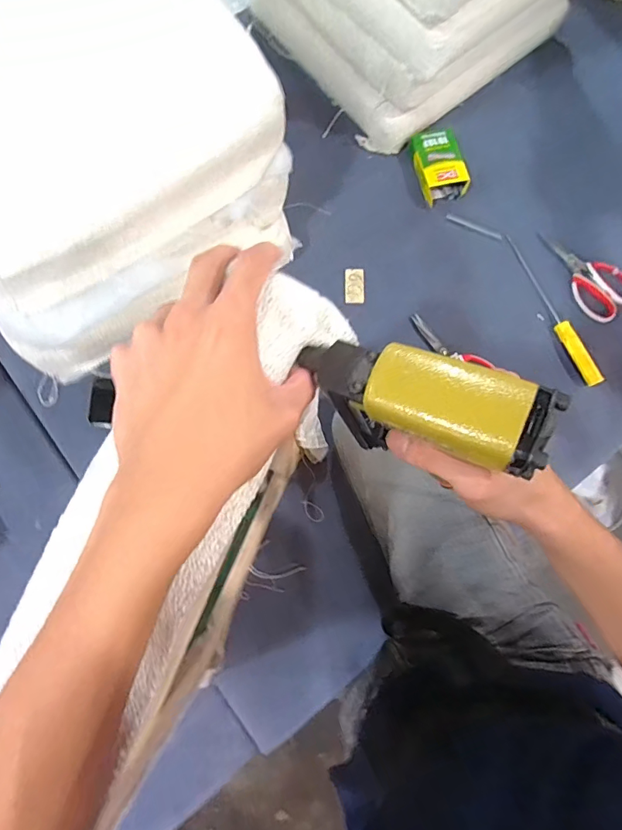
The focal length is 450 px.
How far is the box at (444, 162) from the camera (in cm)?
80.2
